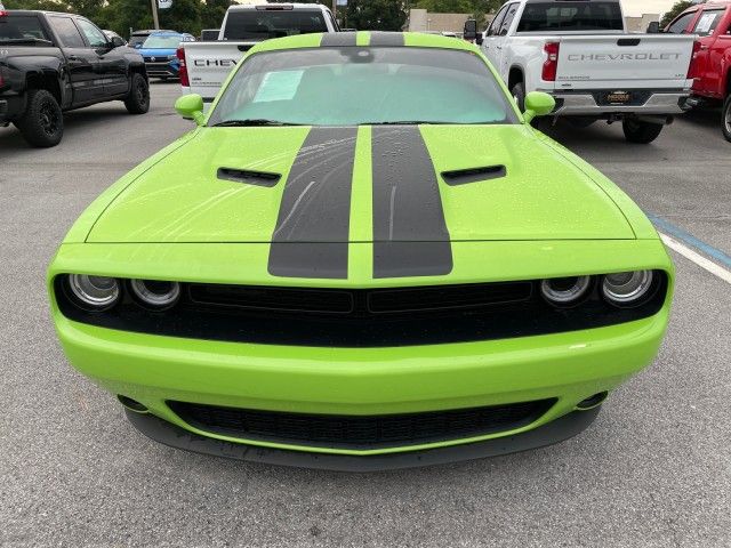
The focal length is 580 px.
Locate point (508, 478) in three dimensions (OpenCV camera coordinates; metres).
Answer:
(0.50, 0.71, 2.03)

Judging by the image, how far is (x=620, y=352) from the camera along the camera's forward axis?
1.70 meters

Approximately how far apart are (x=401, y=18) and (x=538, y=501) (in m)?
69.4

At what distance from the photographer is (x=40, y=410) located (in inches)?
95.4

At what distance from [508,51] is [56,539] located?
305 inches

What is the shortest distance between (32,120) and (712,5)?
389 inches

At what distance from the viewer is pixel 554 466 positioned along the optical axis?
2084 mm

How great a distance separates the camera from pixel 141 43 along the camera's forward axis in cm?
2175

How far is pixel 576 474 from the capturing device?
205cm

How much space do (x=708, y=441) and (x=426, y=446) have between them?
46.5 inches

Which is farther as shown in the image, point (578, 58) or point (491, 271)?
point (578, 58)

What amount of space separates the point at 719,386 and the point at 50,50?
348 inches

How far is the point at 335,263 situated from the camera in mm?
1608

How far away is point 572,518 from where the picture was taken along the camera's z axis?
1864 mm

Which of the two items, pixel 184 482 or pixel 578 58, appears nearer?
pixel 184 482

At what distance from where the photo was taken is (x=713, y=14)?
8.66 m

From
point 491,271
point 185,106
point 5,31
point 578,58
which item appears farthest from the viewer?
point 5,31

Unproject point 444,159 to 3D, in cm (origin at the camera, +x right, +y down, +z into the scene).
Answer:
(30, -44, 223)

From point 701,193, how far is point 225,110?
480cm

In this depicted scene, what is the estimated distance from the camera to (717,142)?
26.8ft

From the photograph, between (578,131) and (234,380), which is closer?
(234,380)

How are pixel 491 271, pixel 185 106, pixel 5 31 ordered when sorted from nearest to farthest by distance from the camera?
pixel 491 271 → pixel 185 106 → pixel 5 31

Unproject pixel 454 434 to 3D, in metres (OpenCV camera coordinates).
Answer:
(0.27, 0.50, 1.80)
